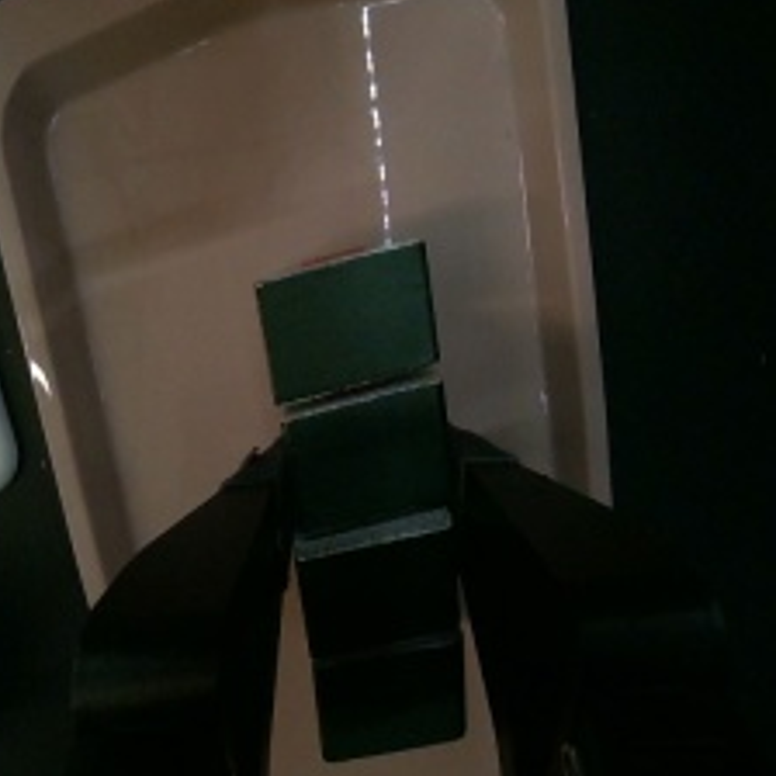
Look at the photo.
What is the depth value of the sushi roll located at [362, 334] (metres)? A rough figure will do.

0.11 metres

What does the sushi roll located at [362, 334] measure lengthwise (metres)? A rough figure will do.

0.03 metres

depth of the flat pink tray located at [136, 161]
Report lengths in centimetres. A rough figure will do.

15 centimetres

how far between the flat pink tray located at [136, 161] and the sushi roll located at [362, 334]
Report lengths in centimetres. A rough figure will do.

8 centimetres

